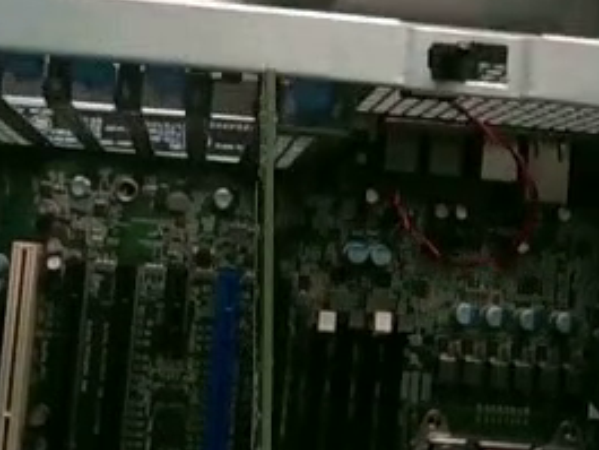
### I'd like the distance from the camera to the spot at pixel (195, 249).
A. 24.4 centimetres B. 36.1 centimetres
B. 36.1 centimetres

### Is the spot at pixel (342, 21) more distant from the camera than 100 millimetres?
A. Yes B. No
A. Yes

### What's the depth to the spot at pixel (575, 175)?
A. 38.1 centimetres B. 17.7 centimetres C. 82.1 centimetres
A. 38.1 centimetres

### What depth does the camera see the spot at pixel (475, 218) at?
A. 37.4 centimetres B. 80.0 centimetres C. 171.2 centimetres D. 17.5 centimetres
A. 37.4 centimetres

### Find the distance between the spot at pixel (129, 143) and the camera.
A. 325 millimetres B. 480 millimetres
A. 325 millimetres

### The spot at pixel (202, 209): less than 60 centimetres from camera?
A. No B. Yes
B. Yes

